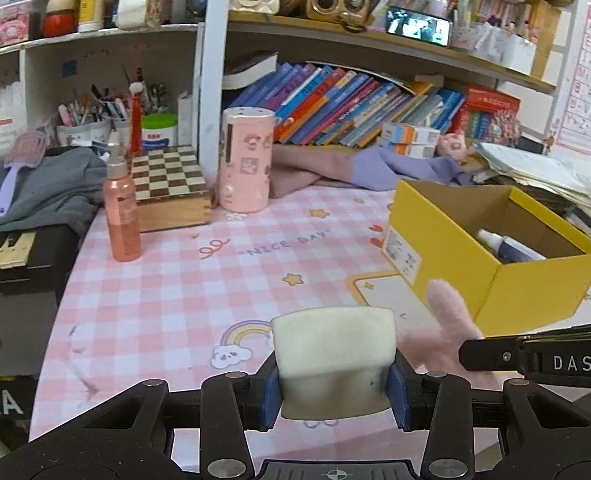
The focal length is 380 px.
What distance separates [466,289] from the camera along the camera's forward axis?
0.376 meters

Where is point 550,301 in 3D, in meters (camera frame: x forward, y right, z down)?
(0.400, 0.326, 0.075)

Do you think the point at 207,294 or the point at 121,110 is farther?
the point at 121,110

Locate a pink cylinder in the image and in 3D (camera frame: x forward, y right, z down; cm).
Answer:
(245,159), at (58.5, -8.0, -12.7)

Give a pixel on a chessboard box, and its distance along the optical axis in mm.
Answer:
(168, 188), 580 mm

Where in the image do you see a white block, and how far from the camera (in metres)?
[335,353], 0.121 metres

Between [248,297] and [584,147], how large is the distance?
5.930 feet

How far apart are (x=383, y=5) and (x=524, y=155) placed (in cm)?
52.5

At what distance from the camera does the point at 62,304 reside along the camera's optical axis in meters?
0.393

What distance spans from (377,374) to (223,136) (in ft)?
1.744

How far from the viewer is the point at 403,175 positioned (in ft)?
2.776

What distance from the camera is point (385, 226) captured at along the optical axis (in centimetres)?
64.4

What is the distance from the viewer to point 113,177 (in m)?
0.429

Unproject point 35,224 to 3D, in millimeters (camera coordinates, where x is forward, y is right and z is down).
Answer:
(488, -408, -31)

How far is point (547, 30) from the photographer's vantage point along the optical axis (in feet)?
2.644

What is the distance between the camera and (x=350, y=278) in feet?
1.625

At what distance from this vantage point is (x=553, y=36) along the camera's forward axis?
2.694ft

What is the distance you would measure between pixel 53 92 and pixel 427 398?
3.389ft

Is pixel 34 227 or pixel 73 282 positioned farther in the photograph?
pixel 34 227

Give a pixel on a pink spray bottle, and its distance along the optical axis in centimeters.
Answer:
(121, 211), 44.5 centimeters

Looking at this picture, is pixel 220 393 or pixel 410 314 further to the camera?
pixel 410 314
